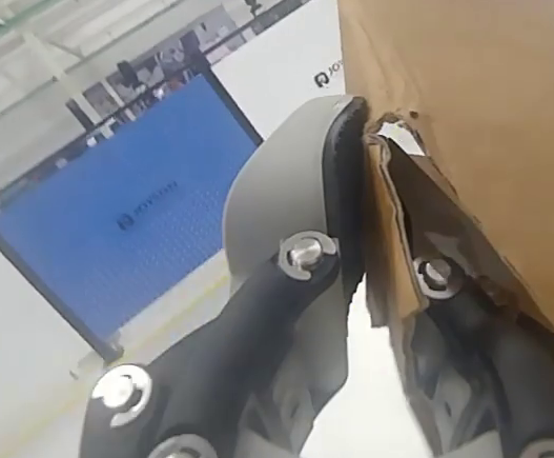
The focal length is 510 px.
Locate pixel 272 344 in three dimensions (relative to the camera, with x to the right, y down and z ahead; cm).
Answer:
(0.0, 1.9, 8.7)

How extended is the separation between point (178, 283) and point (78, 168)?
0.98 metres

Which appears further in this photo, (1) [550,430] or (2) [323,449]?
(2) [323,449]

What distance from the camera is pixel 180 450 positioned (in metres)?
0.07

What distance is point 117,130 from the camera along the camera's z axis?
3316mm

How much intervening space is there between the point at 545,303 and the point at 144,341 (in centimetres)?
368.9

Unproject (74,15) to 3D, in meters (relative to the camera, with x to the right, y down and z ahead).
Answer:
(-2.037, -2.122, 5.110)

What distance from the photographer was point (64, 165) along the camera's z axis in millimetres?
3347

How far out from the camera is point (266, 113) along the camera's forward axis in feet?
11.01

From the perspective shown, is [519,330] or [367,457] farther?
[367,457]

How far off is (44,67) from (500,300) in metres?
5.73

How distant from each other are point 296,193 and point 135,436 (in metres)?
0.06

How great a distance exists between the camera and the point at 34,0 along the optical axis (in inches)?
197.99

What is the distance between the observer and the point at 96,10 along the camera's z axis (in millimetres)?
5129

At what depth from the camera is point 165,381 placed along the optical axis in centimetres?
8.3

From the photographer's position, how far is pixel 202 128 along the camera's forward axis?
3.37 metres

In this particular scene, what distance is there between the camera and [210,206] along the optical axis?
11.591 ft

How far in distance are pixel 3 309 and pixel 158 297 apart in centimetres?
90.8

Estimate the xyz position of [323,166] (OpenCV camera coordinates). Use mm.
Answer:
(10, -14, 112)

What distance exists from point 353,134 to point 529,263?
5.4 centimetres
